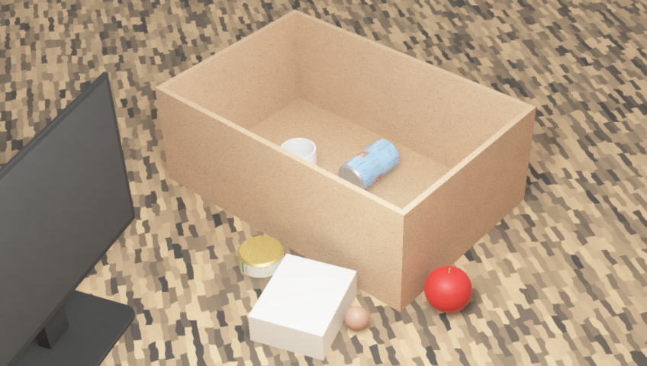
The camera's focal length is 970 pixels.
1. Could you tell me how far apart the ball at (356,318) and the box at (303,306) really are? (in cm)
9 cm
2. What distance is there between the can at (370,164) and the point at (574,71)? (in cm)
66 cm
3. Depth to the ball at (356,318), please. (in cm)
162 cm
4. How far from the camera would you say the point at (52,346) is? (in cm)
162 cm
